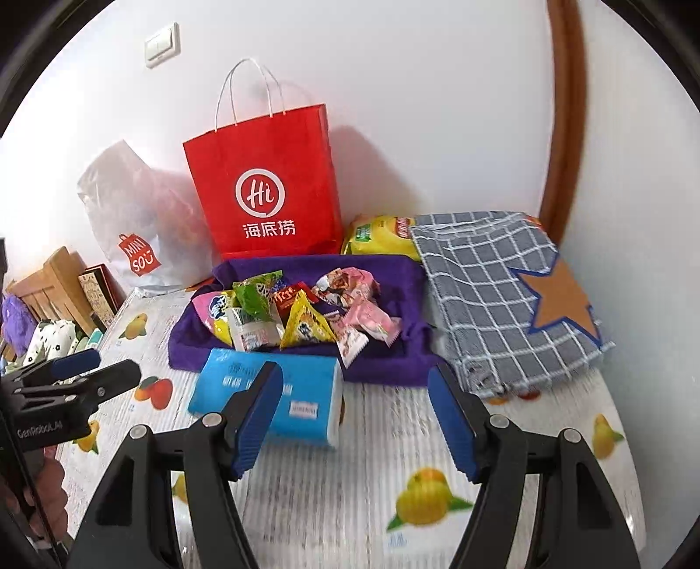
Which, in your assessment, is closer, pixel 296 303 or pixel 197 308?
pixel 296 303

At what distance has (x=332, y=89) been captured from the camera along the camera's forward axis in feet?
1.20

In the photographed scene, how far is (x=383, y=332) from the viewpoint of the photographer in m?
0.31

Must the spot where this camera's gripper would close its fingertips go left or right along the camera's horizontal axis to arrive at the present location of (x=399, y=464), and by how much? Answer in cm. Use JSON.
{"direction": "right", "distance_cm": 4.3}

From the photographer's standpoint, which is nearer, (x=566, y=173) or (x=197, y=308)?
(x=197, y=308)

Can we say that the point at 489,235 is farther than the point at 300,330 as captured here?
Yes

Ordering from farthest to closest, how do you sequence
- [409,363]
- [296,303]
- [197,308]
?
[197,308], [296,303], [409,363]

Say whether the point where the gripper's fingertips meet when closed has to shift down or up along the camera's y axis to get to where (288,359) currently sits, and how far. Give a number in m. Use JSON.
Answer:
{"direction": "down", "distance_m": 0.026}

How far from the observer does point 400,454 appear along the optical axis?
0.24 m

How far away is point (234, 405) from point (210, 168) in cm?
40.1

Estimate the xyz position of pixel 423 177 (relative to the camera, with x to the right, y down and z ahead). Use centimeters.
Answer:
(13.2, -23.5, 47.6)

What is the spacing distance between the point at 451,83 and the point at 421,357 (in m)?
0.47

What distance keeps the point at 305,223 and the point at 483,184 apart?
0.37 meters

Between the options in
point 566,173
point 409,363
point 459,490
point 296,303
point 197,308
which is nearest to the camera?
point 459,490

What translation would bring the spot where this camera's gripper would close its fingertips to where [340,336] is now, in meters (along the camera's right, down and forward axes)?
(-0.019, 0.009, 0.182)

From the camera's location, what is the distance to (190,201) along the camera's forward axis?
17.72 inches

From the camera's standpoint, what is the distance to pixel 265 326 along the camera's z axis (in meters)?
0.34

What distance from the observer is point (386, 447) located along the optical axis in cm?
24.7

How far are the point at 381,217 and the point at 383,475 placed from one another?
429 mm

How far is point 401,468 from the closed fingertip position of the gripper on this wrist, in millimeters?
172

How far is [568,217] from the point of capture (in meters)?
0.44

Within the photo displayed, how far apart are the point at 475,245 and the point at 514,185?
205mm

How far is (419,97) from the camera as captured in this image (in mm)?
373

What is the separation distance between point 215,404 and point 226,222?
0.31 metres

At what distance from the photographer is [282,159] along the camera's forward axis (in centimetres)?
34.0

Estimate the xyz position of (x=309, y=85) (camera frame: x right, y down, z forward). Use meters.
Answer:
(-0.081, -0.372, 0.358)

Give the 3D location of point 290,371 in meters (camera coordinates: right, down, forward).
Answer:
(-0.064, 0.073, 0.254)
